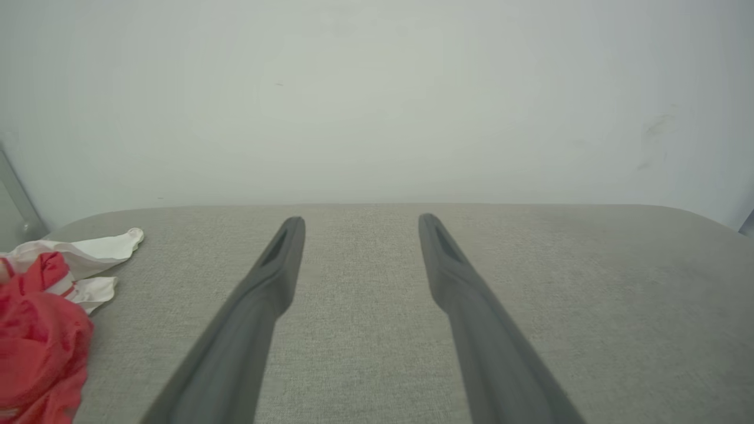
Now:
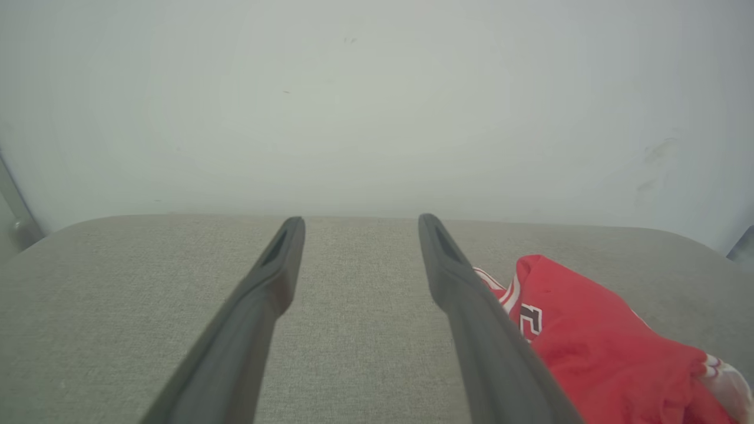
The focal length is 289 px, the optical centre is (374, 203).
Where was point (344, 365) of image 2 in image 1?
[340, 331]
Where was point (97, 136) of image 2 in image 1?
[99, 136]
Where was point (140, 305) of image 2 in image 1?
[142, 285]
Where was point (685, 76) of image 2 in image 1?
[680, 50]
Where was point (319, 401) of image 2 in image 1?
[315, 364]
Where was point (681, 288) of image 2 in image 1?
[683, 255]
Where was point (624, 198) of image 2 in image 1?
[625, 177]
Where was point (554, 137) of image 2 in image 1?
[550, 117]
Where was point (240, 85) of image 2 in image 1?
[235, 79]
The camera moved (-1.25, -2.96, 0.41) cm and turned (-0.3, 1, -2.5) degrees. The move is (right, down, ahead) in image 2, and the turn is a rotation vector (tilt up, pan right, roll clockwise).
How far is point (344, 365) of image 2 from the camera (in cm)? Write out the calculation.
In image 1: (340, 331)
Lens distortion: small
With the camera's turn undone = (340, 331) rotated by (0.3, -1, 2.5) degrees = (329, 328)
Disparity in y = 328 - 365 = -37 px
Pixels from centre = 328 - 203 = 125 px
Depth = (focal length * move down - pixels from centre * move ahead) / disparity = (289 * (-2.96) - 125 * 0.41) / (-37) = (-855.44 - 51.25) / (-37) = -906.69 / (-37) = 24.5 cm
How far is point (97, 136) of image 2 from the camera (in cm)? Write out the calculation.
In image 1: (99, 136)
Lens distortion: too large to triangulate
Depth: about 50.8 cm
